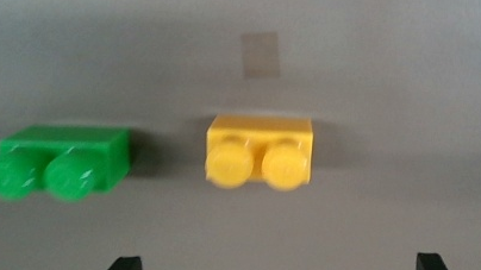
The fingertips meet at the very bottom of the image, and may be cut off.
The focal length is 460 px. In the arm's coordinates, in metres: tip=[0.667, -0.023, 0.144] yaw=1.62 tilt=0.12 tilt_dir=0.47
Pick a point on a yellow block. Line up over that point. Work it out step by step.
Yellow block: pixel (260, 152)
Where the gripper would land: (284, 166)
Offset right in the picture ~ -0.015 m
Offset up in the picture ~ 0.004 m
Picture right, in the arm's axes = (cos(yaw), sin(yaw)) = (cos(1.62), sin(1.62)) = (-0.049, 0.999)
Picture up, in the arm's axes = (-sin(yaw), cos(yaw)) = (-0.999, -0.049)
Move = offset right * picture right + offset up * picture up = -0.015 * (-0.049, 0.999) + 0.004 * (-0.999, -0.049) = (-0.003, -0.015) m
Goal = tip + move = (0.667, -0.023) + (-0.003, -0.015) = (0.664, -0.038) m
Length of the move = sqrt((-0.003)**2 + (-0.015)**2) = 0.015 m
Lined up before moving (within 0.02 m)? 0.015 < 0.02, so yes
